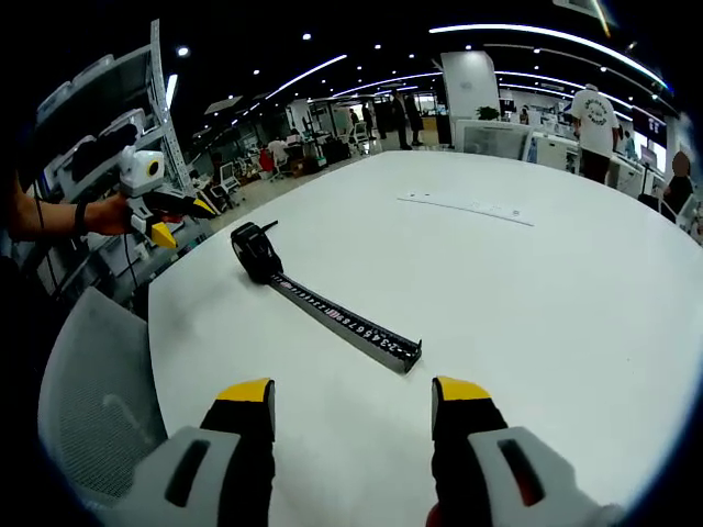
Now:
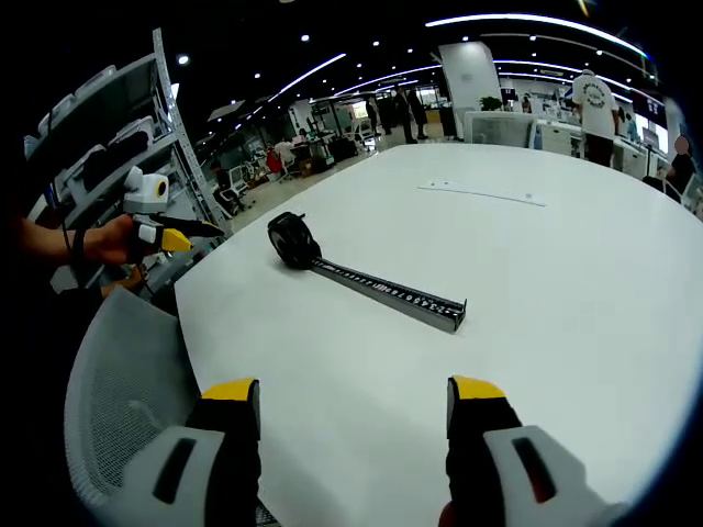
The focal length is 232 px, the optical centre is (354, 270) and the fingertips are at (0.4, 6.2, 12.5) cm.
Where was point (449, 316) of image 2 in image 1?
[400, 357]
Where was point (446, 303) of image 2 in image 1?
[399, 340]
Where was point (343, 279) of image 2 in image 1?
[298, 299]
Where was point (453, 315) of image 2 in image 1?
[405, 356]
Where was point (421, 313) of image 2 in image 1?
[371, 348]
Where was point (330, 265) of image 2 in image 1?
[288, 281]
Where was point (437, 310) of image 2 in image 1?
[389, 347]
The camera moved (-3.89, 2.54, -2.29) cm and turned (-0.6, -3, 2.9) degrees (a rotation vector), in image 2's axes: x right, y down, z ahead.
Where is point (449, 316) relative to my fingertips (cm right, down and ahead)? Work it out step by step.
Match in image 1: (400, 357)
Lens distortion: small
With the camera's turn undone = (400, 357) rotated by (0.6, 3, -2.9) degrees = (417, 353)
Shift in y = 353 - 316 = 37 px
Pixels from centre = 353 - 270 = 83 px
Depth = (focal length * move down - pixels from centre * move ahead) / shift = (232 * 2.54 - 83 * (-2.29)) / 37 = (589.28 - (-190.07)) / 37 = 779.35 / 37 = 21.1 cm
Right of the camera ≈ 9.3 cm
Down from the camera ≈ 4.5 cm
Offset = (right, down, depth) - fingertips = (9.3, 4.5, 21.1) - (0.4, 6.2, 12.5) = (8.9, -1.7, 8.6) cm
If I closed now, would that point be between the fingertips? no
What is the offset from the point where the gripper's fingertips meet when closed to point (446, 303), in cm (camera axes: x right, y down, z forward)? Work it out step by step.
Match in image 1: (399, 340)
Lens distortion: small
With the camera's turn undone = (399, 340) rotated by (0.6, 3, -2.9) degrees = (415, 335)
Shift in y = 335 - 303 = 32 px
Pixels from centre = 335 - 270 = 65 px
Depth = (focal length * move down - pixels from centre * move ahead) / shift = (232 * 2.54 - 65 * (-2.29)) / 32 = (589.28 - (-148.85)) / 32 = 738.13 / 32 = 23.1 cm
Right of the camera ≈ 9.7 cm
Down from the camera ≈ 3.5 cm
Offset = (right, down, depth) - fingertips = (9.7, 3.5, 23.1) - (0.4, 6.2, 12.5) = (9.3, -2.7, 10.6) cm
If I closed now, would that point be between the fingertips? no
